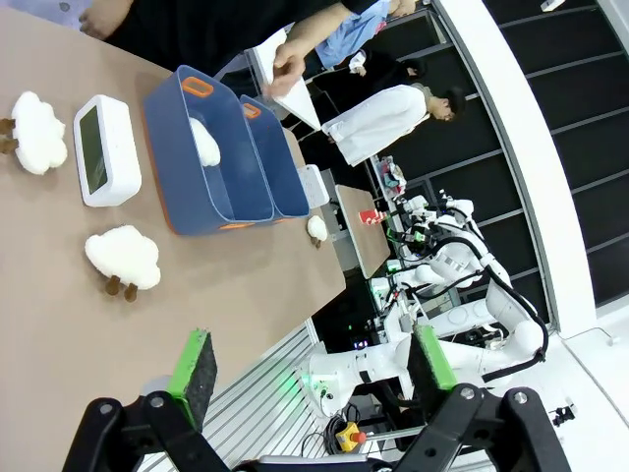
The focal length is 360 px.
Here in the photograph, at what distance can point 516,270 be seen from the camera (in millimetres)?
4056

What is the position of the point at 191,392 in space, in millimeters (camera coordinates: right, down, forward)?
(-40, 50, 105)

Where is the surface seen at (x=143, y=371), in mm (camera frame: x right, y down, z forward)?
(-211, 161, 388)

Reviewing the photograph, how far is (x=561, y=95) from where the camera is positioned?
3.266 metres

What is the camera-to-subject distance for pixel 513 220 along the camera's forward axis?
3936mm

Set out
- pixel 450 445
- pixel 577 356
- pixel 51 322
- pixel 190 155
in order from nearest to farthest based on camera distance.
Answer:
pixel 450 445
pixel 51 322
pixel 190 155
pixel 577 356

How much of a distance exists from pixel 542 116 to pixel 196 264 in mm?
4310

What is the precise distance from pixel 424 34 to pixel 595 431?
15.005 ft

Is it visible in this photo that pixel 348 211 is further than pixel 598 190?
No

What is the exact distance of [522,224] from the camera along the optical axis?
390.8cm

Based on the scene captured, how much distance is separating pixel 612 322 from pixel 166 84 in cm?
512.8

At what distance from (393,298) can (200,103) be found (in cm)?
184.1

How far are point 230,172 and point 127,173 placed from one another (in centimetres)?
32.5

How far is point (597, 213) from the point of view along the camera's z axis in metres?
3.409

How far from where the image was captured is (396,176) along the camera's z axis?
3711 mm

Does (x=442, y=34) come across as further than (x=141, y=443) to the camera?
Yes

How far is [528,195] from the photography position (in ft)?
12.118

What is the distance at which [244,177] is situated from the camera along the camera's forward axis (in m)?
0.679

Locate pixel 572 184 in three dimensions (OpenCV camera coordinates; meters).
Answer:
(3.108, -0.685, 3.461)

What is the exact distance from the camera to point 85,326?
1.091 feet

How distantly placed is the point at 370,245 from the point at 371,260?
0.125m

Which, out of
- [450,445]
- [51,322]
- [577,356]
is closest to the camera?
[450,445]
